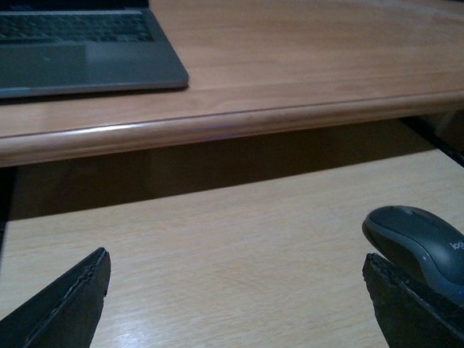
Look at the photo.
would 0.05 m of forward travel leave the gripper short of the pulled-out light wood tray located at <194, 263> Yep
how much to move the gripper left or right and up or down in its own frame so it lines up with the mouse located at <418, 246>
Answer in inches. 6.0 in right, then 3.4 in down
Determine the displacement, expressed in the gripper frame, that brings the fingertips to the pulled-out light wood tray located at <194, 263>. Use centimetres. 2.0 cm left, then 10.2 cm down, then 11.2 cm forward
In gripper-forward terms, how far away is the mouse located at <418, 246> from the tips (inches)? 4.4 in
